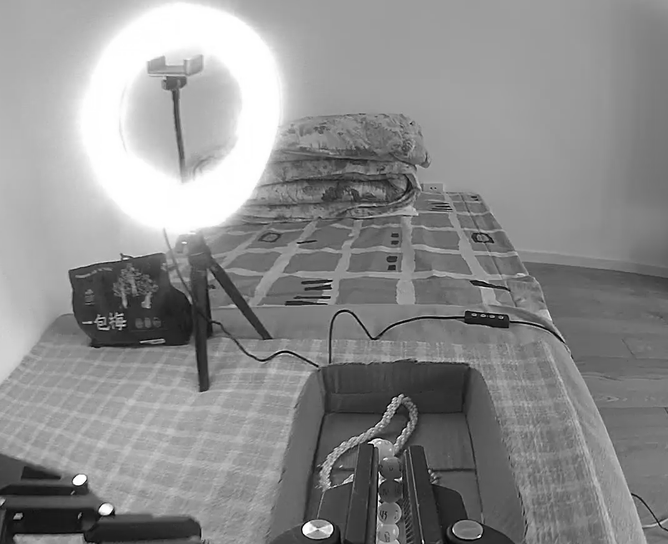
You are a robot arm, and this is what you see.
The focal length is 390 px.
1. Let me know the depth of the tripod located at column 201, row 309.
48.5 centimetres
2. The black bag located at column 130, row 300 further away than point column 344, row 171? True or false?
False
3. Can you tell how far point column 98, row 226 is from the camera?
85.4 centimetres
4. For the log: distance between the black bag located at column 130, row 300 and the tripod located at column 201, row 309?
18.3 centimetres
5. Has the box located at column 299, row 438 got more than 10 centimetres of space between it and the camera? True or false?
True
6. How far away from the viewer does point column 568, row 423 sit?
32.4 centimetres
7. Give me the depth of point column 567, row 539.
21.2 centimetres
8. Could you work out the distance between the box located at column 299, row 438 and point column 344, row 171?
94.9 centimetres
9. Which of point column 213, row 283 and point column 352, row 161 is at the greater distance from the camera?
Point column 352, row 161
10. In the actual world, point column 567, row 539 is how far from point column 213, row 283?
77.4 centimetres
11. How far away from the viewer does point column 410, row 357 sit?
48.3 centimetres
